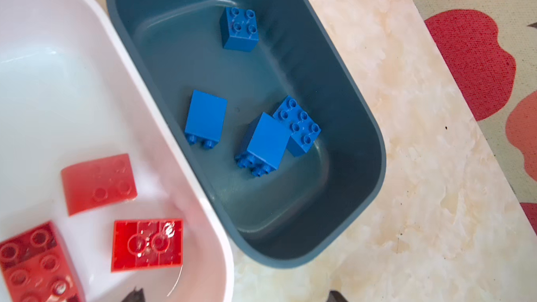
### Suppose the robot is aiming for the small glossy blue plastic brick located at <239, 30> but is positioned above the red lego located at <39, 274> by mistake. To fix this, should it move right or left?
right

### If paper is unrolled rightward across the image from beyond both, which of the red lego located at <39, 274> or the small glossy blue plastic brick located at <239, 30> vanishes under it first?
the red lego

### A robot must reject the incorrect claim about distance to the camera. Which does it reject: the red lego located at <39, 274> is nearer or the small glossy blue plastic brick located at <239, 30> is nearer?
the small glossy blue plastic brick is nearer

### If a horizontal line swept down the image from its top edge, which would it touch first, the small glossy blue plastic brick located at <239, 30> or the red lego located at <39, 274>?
the small glossy blue plastic brick

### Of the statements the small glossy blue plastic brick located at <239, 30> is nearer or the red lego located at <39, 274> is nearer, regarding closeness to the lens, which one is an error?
the small glossy blue plastic brick is nearer

